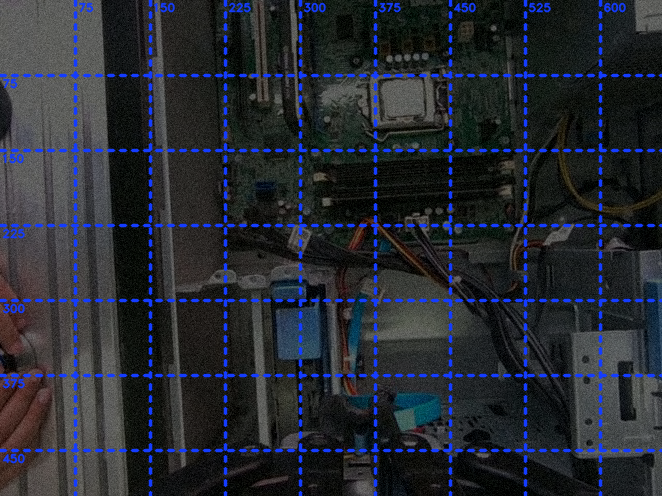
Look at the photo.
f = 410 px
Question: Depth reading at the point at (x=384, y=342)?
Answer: 36.1 centimeters.

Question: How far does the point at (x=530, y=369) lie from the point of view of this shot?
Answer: 23.5 centimeters.

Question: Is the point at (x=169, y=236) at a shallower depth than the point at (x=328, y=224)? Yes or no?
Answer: Yes.

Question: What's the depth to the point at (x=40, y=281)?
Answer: 38.3 centimeters.

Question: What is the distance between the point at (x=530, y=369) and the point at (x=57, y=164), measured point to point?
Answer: 42.8 centimeters.

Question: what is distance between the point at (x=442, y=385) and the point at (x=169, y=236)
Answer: 26.7 centimeters.

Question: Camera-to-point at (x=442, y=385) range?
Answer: 35.7 centimeters.

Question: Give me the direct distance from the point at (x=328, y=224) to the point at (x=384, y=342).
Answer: 11.6 centimeters.

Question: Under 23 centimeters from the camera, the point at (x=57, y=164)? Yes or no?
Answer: No.

